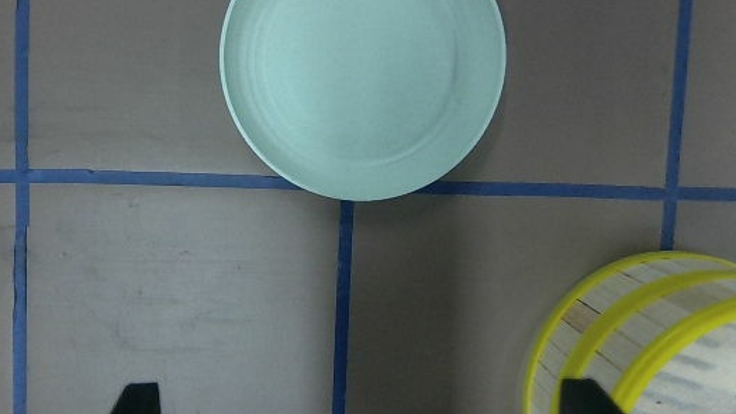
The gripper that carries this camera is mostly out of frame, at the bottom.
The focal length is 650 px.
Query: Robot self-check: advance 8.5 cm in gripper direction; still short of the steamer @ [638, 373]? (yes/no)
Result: yes
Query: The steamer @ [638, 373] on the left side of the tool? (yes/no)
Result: no
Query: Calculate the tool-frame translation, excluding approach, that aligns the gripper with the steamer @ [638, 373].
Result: right by 17.8 cm; down by 8.5 cm
